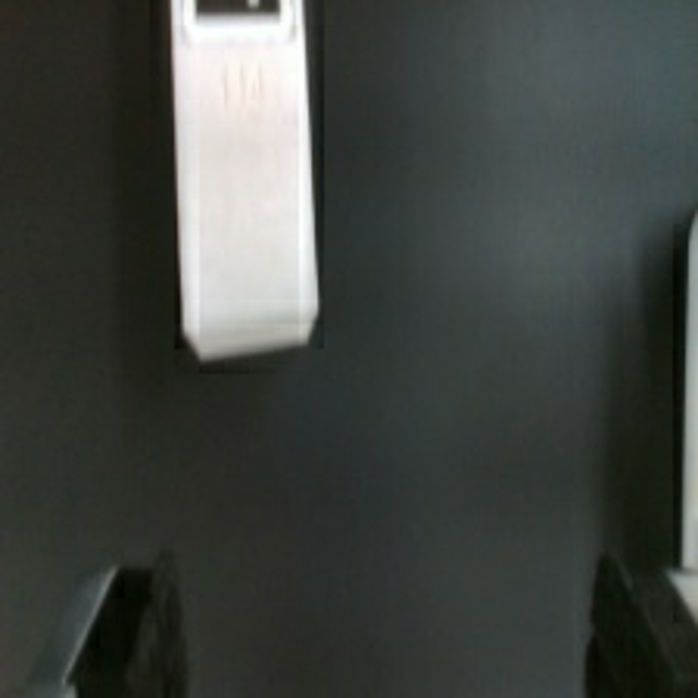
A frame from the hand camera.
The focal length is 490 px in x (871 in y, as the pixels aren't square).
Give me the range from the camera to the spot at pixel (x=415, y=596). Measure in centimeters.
That's 14.7 centimeters.

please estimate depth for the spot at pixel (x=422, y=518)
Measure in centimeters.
Roughly 14.9 centimeters from the viewpoint.

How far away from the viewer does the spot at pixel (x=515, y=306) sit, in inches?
The spot at pixel (x=515, y=306) sits about 6.2 inches away.

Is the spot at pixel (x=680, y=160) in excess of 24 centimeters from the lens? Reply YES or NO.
NO.

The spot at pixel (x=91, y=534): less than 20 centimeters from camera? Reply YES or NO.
YES.

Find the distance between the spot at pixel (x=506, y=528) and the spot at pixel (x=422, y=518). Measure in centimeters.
Somewhere around 2.7 centimeters.

